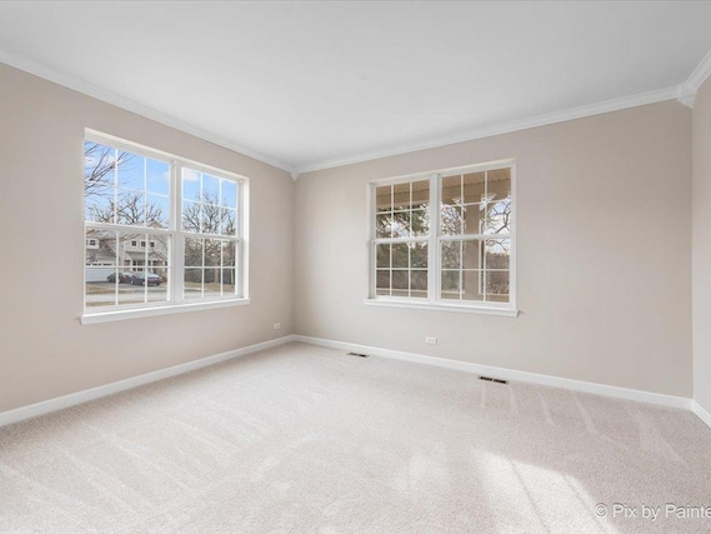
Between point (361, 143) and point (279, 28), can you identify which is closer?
point (279, 28)

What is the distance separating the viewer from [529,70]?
2688 mm

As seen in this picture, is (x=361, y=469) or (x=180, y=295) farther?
(x=180, y=295)

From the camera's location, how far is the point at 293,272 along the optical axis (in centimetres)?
523

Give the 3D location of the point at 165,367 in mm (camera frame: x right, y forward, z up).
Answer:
(-2019, 3423, -1059)

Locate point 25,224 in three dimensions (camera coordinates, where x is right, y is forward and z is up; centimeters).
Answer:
(-255, 244, 33)

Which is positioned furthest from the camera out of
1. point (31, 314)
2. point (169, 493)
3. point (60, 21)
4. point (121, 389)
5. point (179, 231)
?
point (179, 231)

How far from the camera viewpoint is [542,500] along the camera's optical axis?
1797 mm

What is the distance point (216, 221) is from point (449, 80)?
301 cm

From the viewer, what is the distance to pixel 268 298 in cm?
475

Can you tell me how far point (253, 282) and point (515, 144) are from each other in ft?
11.7

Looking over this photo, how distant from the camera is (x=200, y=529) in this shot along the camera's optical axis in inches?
59.0

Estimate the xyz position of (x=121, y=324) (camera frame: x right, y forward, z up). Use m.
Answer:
(-2.22, 3.04, -0.55)

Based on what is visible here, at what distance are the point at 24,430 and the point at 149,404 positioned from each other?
30.8 inches

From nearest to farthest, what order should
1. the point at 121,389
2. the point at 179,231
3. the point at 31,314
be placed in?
the point at 31,314
the point at 121,389
the point at 179,231

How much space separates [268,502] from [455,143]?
389cm

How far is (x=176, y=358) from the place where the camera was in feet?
11.6

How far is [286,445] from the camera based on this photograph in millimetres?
2239

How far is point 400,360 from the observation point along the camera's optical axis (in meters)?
4.28

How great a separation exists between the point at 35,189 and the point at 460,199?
4.13 m

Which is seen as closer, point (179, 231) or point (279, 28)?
point (279, 28)

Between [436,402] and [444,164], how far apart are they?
2.69 meters

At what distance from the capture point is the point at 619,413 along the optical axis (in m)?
2.86
